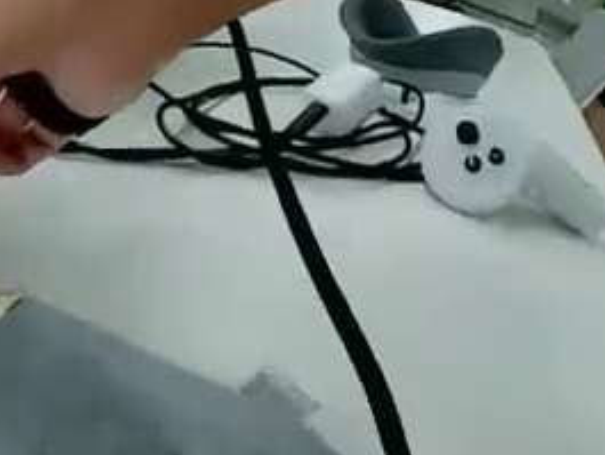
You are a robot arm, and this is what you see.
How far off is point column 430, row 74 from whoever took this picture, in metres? 0.415
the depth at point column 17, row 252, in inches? 7.9
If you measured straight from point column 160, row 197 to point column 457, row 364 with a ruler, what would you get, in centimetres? 16.7
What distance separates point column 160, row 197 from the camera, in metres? 0.247
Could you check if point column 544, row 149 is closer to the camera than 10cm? No
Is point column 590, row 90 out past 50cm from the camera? Yes
